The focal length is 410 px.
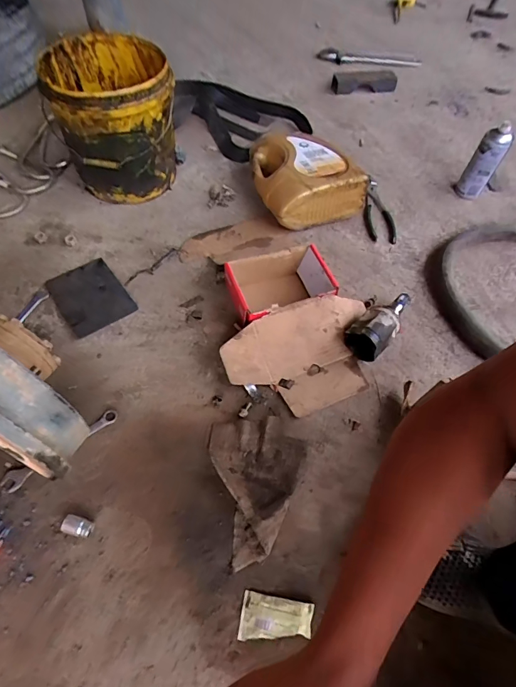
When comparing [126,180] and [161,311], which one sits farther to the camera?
[126,180]

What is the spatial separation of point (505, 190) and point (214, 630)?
44.18 inches

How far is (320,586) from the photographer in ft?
1.817

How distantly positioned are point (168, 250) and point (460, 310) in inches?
24.45

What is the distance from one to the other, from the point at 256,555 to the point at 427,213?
0.837m

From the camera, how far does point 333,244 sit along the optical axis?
0.919 metres

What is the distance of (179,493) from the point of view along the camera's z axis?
0.621 metres

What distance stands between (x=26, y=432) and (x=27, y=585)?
0.857 feet

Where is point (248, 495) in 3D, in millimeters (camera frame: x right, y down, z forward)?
(-14, 230, 614)

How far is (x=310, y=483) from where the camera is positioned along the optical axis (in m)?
0.633

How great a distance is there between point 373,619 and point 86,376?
0.593 m

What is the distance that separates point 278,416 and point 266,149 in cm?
65.7

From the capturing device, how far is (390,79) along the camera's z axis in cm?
117.2

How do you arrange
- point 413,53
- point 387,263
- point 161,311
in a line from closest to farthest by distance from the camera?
point 161,311 → point 387,263 → point 413,53

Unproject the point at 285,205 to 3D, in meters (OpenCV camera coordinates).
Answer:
(0.059, -0.297, 0.875)

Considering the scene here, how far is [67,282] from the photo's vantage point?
2.650 ft

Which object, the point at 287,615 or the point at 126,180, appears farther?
the point at 126,180

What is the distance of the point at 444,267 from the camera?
86.4 cm

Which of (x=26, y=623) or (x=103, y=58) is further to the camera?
(x=103, y=58)

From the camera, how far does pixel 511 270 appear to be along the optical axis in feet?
2.893

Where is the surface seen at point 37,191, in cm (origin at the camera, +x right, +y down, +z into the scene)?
(-51.4, -35.6, 95.2)

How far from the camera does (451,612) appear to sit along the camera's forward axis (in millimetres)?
518

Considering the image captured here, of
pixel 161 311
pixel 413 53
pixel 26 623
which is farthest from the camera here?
pixel 413 53
